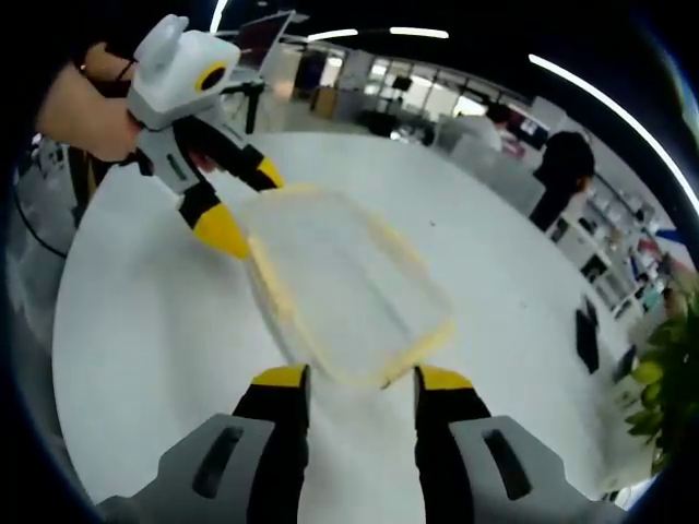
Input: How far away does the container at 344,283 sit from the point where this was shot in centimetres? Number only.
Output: 22.3
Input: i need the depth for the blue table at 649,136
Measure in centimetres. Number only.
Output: Blue table not found.
